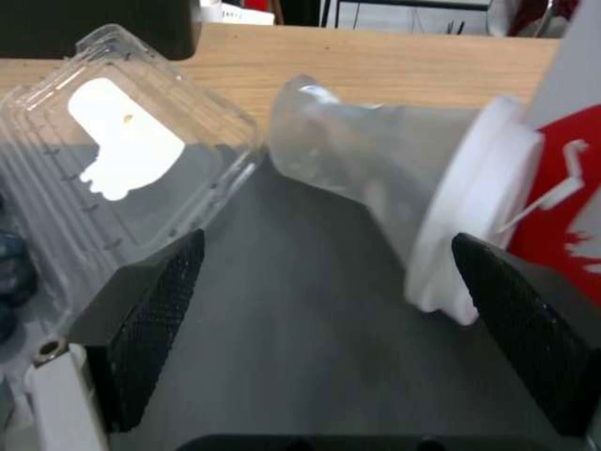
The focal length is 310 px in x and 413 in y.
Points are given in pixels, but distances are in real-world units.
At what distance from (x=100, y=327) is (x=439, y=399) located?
0.149 m

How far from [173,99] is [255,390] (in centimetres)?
16.7

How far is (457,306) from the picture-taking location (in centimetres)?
14.6

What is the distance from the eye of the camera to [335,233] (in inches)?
8.10

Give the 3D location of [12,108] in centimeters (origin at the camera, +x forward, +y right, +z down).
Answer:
(23.2, -22.3, -6.9)

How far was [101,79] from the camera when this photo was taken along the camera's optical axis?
0.803ft

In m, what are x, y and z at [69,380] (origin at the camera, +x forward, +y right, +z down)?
(0.063, -0.048, 0.024)

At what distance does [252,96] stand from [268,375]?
23.7 centimetres

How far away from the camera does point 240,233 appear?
0.199 meters

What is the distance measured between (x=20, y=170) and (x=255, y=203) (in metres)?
0.155

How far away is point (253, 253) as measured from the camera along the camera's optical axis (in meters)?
0.191

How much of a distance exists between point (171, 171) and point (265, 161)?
0.235 ft

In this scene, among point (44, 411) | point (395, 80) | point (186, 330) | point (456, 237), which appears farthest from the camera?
point (395, 80)

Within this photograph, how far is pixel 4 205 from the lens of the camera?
18.2 cm

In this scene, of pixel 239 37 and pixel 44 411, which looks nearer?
pixel 44 411

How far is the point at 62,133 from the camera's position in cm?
21.8

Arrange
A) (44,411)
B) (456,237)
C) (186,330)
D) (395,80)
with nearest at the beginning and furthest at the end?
(44,411)
(456,237)
(186,330)
(395,80)

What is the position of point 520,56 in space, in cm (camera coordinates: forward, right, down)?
(43.4, 31.9, -18.6)

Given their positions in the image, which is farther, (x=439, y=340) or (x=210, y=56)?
(x=210, y=56)

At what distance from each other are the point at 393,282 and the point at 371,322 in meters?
0.029

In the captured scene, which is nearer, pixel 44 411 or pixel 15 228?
pixel 44 411

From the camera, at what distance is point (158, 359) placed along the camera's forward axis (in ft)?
0.293

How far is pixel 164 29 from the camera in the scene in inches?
13.08
